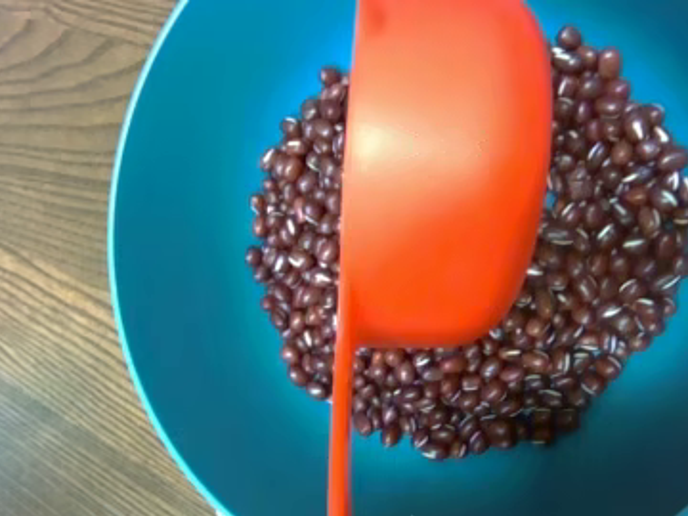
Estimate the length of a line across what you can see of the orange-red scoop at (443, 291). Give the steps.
Real size: about 3.1 cm
Opposite edges: (340, 285), (515, 296)
Size in pixels = sqrt((515 - 340)^2 + (296 - 285)^2) = 175 px
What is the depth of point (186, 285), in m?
0.19
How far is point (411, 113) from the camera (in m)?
0.10
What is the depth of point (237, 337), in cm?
19.6
